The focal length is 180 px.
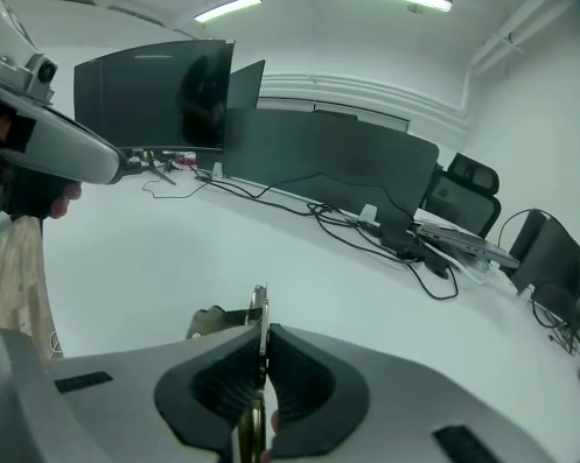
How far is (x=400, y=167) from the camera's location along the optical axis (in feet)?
1.292

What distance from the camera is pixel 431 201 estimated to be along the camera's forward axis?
1.001m

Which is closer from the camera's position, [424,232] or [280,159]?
[424,232]

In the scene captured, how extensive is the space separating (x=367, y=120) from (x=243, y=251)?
381.5 cm

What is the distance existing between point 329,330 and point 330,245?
0.188 meters

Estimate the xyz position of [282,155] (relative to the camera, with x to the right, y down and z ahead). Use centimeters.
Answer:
(-1.9, -23.2, 51.5)

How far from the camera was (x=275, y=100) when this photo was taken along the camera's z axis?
3432 millimetres

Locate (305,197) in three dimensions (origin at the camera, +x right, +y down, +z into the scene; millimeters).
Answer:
(48, -105, 543)

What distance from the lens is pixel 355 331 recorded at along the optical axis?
0.191 metres

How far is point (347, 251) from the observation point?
34.2cm

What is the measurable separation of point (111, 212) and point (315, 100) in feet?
13.153

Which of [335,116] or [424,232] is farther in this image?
[335,116]

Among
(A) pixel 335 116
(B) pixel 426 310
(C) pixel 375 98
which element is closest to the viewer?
(B) pixel 426 310

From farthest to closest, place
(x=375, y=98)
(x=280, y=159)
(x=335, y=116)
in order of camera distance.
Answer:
(x=375, y=98) → (x=280, y=159) → (x=335, y=116)

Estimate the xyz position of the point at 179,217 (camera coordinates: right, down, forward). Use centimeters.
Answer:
(-24.0, -3.3, 34.0)

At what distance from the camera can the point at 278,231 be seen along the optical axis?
0.361m

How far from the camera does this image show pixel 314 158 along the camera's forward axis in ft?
1.573

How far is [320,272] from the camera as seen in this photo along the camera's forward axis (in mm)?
275

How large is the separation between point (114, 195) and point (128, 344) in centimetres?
49.8

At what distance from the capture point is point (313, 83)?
264.4cm

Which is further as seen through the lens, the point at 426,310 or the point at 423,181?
the point at 423,181

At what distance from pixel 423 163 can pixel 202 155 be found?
76.1cm

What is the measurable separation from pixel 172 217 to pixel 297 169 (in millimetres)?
365
